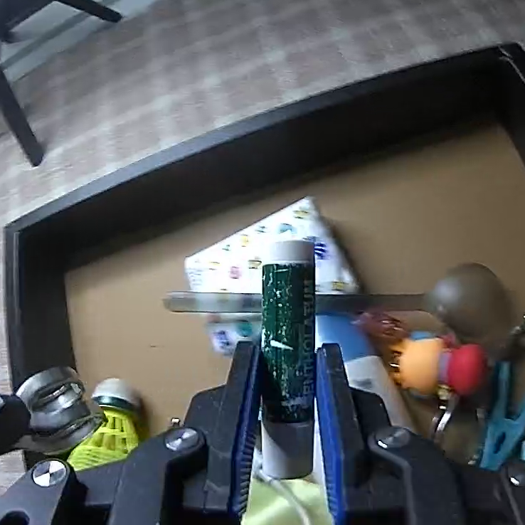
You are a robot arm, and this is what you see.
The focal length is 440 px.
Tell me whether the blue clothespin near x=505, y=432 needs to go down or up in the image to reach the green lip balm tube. Up
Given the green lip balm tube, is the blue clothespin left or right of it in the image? Right
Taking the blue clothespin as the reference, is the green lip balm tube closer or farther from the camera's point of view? Closer
